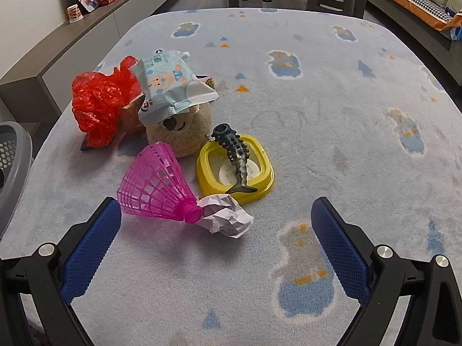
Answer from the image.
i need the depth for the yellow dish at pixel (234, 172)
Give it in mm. 214 millimeters
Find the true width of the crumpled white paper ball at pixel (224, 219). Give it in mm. 40 millimeters
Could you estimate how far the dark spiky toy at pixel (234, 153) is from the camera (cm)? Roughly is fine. 21 centimeters
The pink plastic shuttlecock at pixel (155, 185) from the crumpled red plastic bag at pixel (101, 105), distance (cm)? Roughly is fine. 12 centimeters
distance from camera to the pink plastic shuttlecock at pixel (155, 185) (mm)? 173 millimeters
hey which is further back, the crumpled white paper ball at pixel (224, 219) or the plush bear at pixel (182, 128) The plush bear
